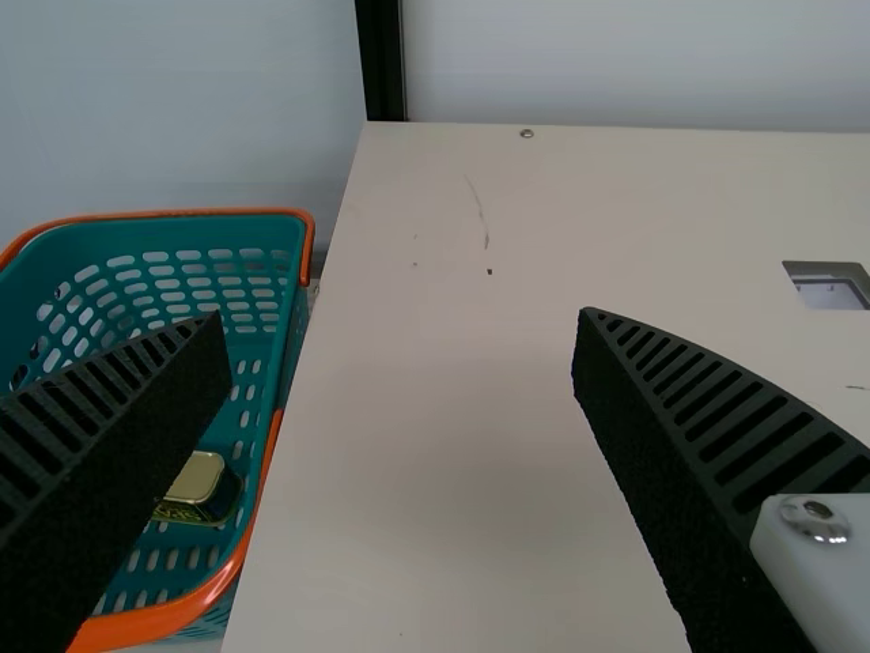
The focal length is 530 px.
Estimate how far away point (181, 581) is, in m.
0.47
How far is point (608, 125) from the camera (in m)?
0.59
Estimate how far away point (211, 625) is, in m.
0.32
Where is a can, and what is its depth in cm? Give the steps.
Location: (205, 482)
Edge pixels: (184, 522), (225, 463)
Apparent size = sqrt((225 - 184)**2 + (522 - 463)**2) = 72 px
Real size ~ 6.9 cm
Distance from the camera = focal length * real size / apparent size = 530 * 6.9 / 72 = 50.8 cm
